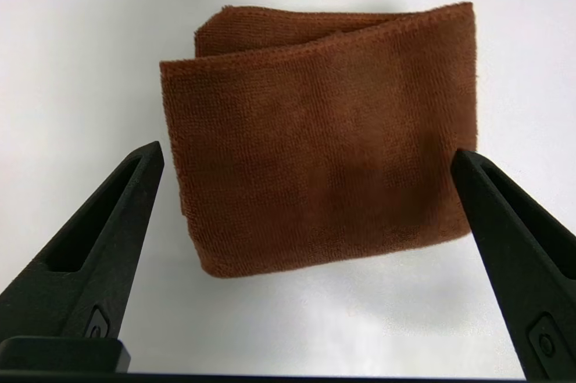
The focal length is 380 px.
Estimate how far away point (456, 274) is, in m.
0.190
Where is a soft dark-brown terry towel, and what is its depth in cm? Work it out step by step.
Position in the image: (318, 100)
Opposite edges: (171, 143), (476, 137)
Span in pixels = √((476 − 171)² + (143 − 137)²) = 305 px
Actual span ≈ 11.4 cm
Depth = focal length × actual span / span in pixels = 380 × 11.4 / 305 = 14.2 cm
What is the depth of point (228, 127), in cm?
13.4
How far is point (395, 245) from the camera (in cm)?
15.3
